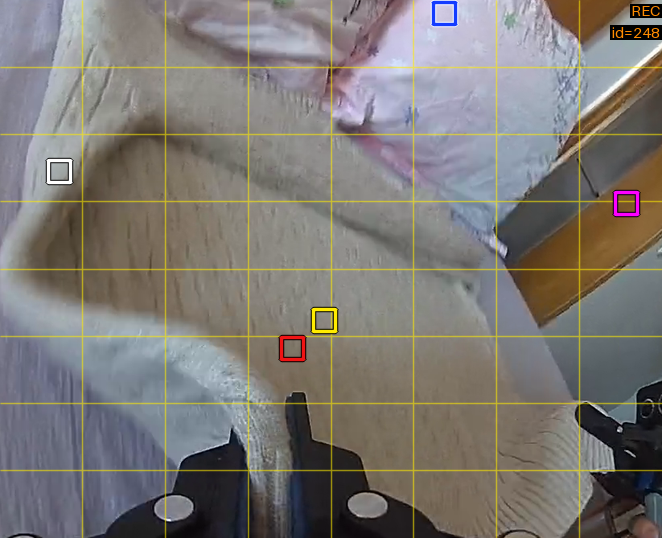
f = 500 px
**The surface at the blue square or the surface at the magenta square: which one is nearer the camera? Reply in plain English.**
Of the two, the surface at the blue square and the surface at the magenta square, the one nearest the camera is the surface at the blue square.

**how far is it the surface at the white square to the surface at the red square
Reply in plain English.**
From the surface at the white square to the surface at the red square it is 13.3cm.

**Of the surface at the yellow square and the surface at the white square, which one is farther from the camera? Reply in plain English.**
In this photo, of the surface at the white square and the surface at the yellow square, the more distant one is the surface at the yellow square.

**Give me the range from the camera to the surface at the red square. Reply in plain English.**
The depth of the surface at the red square is 23.5cm.

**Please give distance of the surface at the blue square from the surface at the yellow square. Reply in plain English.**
The straight-line distance between the surface at the blue square and the surface at the yellow square is 46.5cm.

